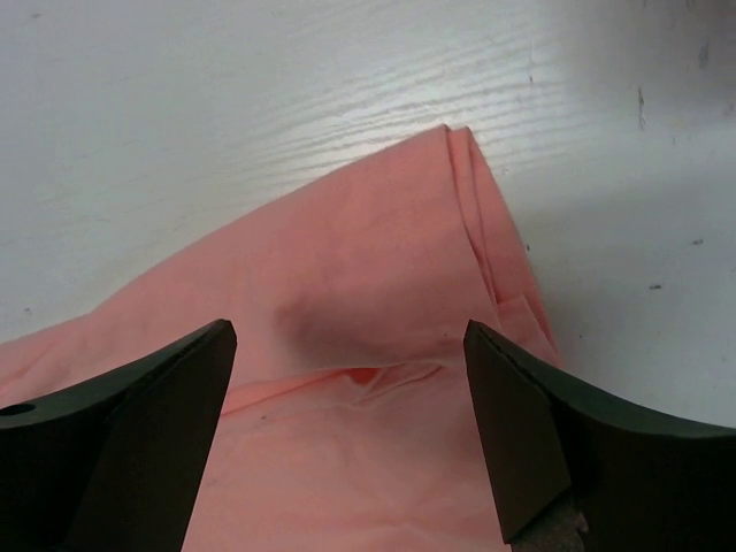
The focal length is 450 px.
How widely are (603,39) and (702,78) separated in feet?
0.12

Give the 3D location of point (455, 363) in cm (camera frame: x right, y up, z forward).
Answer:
(3.9, -3.6, 20.2)

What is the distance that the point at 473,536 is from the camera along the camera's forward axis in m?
0.22

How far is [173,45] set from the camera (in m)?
0.21

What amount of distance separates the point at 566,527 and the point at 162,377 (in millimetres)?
83

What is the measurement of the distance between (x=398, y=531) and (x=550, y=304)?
0.456 feet

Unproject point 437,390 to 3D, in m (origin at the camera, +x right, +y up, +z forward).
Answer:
(0.032, -0.049, 0.207)

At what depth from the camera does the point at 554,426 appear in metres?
0.08

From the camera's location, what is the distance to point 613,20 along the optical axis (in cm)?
16.2

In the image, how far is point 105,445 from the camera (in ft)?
0.25

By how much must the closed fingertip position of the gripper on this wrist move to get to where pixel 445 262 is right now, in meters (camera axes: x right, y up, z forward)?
(0.039, 0.025, 0.044)

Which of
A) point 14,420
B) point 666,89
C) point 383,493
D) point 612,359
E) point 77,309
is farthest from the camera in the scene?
point 77,309

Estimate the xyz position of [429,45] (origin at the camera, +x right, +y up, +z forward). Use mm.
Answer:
(24, 95, 179)

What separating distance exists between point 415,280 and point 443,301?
0.01 metres

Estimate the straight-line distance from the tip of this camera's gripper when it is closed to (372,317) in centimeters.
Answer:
5.9

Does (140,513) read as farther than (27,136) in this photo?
No

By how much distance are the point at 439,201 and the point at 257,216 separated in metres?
0.09

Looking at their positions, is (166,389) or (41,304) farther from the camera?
(41,304)

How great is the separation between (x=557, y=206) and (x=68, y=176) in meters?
0.24

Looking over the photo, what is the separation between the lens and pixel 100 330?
0.817 feet

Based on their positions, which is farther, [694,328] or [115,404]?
[694,328]

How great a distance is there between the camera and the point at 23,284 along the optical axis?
0.26 meters

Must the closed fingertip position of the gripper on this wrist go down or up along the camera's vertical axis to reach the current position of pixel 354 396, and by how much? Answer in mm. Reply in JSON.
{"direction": "down", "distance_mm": 38}

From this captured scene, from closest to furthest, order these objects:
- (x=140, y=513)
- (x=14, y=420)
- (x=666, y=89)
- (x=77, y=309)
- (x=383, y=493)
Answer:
(x=14, y=420) → (x=140, y=513) → (x=666, y=89) → (x=383, y=493) → (x=77, y=309)

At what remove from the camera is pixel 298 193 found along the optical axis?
8.08 inches

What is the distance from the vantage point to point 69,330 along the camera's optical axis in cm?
25.5

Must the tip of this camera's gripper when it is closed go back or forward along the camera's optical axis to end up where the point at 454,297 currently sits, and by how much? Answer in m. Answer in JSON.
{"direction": "forward", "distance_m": 0.046}
